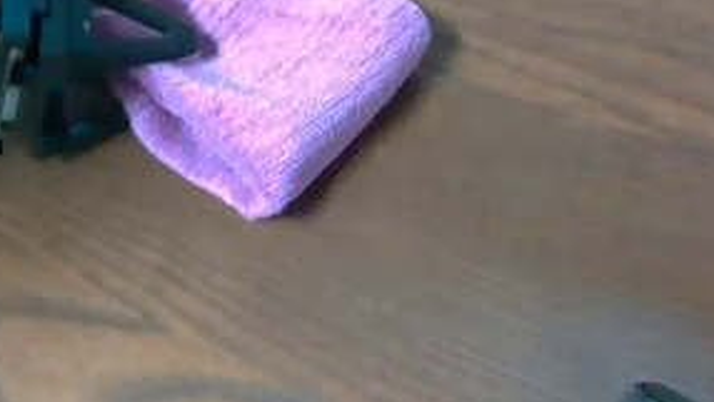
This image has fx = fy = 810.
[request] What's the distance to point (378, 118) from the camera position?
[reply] I'd estimate 42 cm.
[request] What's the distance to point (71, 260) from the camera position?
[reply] I'd estimate 39 cm.
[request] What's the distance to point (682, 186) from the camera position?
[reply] I'd estimate 38 cm.
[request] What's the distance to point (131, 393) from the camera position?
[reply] I'd estimate 35 cm.
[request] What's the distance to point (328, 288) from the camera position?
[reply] I'd estimate 37 cm.
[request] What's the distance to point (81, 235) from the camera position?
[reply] I'd estimate 40 cm.
